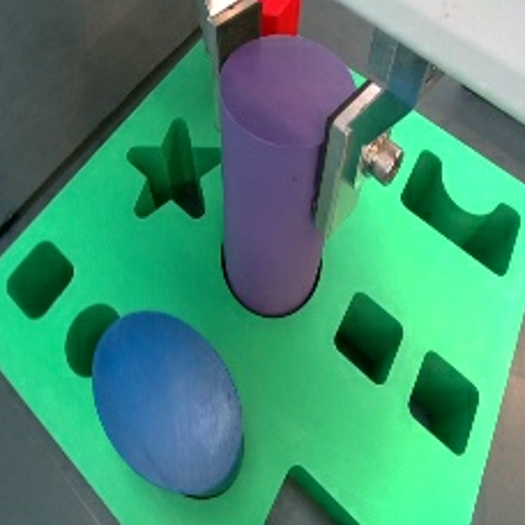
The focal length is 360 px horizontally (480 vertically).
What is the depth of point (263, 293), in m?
0.169
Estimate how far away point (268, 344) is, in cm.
16.8
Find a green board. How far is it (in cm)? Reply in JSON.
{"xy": [381, 397], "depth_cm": 16.1}
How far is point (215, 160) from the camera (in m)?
0.217
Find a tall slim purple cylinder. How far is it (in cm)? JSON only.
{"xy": [277, 93], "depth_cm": 12.9}
